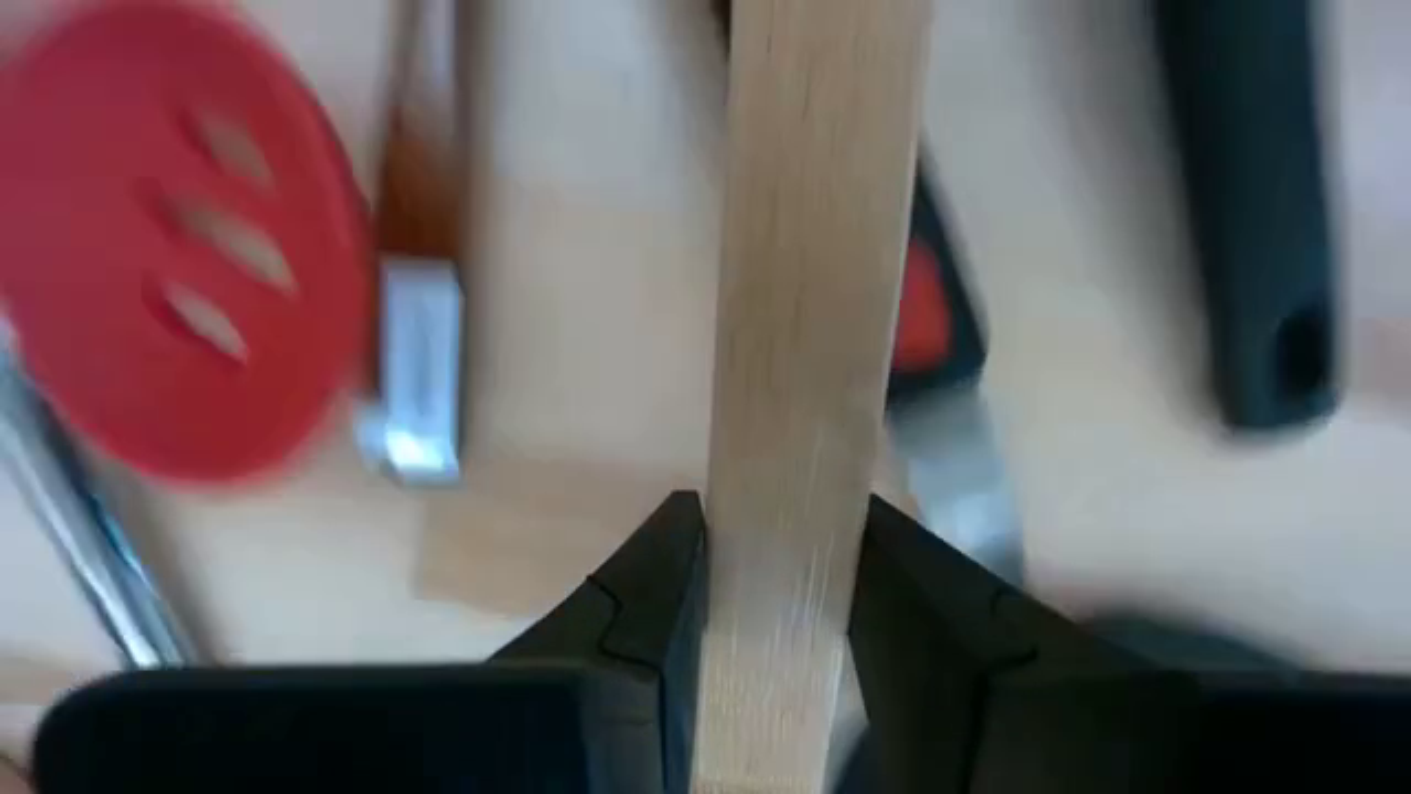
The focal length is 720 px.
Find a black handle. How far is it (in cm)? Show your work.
Location: (1257, 199)
Edges: (1189, 217), (1332, 209)
Span in pixels = sqrt((1332 - 1189)**2 + (217 - 209)**2) = 143 px
Actual span ~ 2.5 cm
Distance from the camera = focal length * actual span / span in pixels = 720 * 2.5 / 143 = 12.6 cm
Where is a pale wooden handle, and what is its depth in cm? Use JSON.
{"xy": [799, 331], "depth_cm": 8.0}
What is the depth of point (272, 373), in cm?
10.4
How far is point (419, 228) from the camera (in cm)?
12.9
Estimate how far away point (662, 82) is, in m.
0.134
